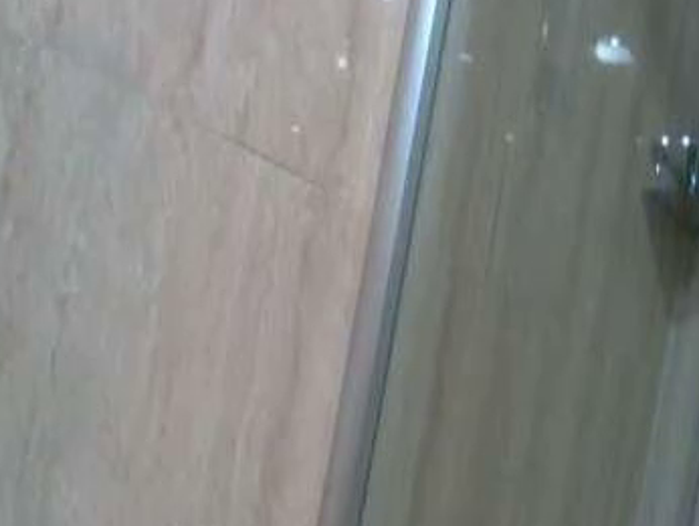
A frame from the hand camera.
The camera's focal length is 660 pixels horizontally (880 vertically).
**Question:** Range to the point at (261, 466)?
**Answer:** ~0.73 m

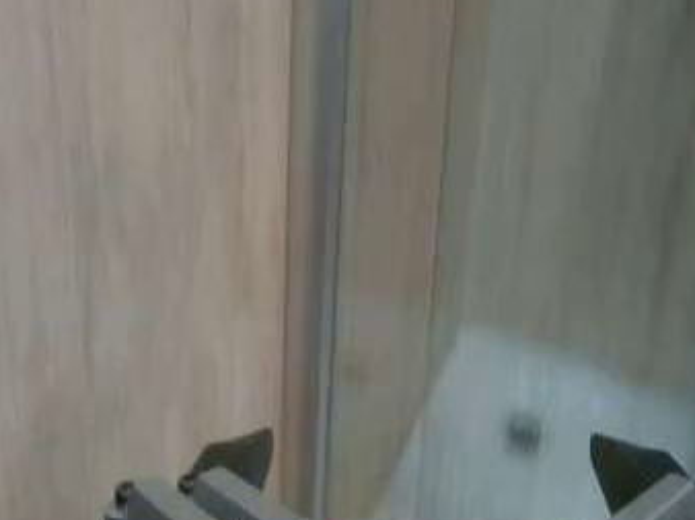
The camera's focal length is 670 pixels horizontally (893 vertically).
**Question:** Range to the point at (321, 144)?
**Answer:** ~0.62 m

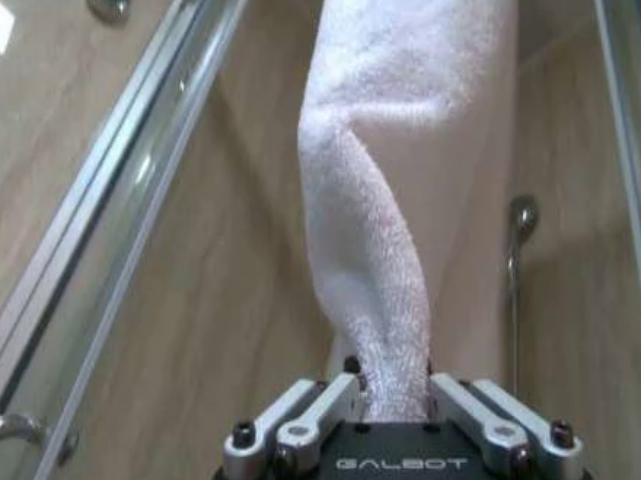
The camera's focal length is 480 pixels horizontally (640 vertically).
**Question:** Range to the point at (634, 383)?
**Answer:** ~0.85 m

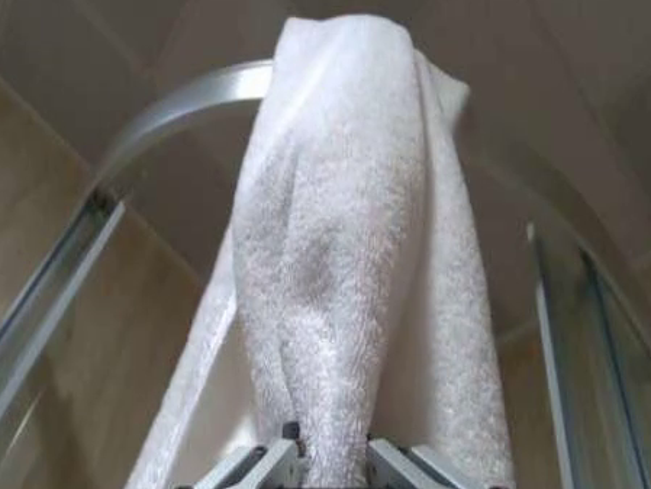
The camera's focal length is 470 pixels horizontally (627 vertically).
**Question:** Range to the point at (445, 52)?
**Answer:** ~0.87 m

